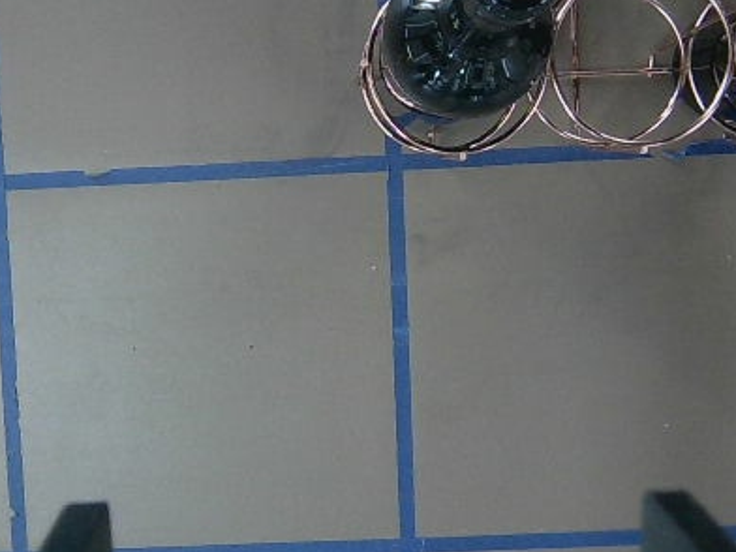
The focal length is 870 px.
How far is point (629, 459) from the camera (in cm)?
53.2
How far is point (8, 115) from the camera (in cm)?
53.1
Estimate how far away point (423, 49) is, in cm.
35.3
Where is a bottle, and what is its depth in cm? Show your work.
Pixel: (466, 46)
Edges: (386, 10), (552, 32)
Apparent size = √((552 − 386)² + (32 − 10)²) = 167 px
Physical size ≈ 6.9 cm
Distance from the camera = focal length × physical size ÷ apparent size = 870 × 6.9 ÷ 167 = 35.9 cm
